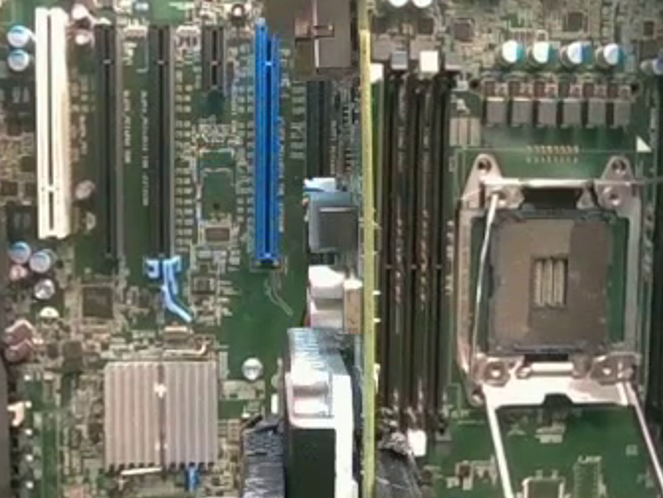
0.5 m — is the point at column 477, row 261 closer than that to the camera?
Yes.

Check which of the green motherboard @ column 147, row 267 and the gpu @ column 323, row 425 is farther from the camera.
The green motherboard.

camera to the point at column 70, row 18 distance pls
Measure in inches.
About 11.4 in.

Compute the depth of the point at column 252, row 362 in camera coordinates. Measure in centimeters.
About 31.4 cm.

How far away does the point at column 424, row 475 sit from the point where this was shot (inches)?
About 12.8 in.

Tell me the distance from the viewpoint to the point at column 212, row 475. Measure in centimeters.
About 31.8 cm.

